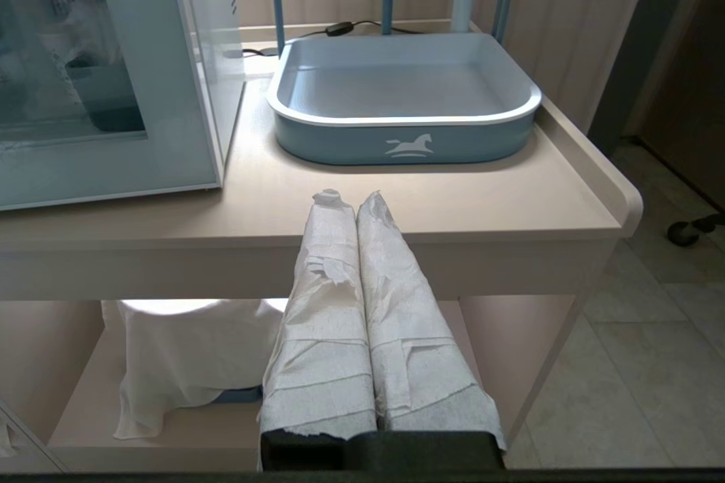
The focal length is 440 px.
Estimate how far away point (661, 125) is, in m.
2.08
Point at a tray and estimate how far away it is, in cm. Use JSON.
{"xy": [424, 97], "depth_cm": 69.4}
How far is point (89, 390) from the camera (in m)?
0.89
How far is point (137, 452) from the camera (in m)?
0.81
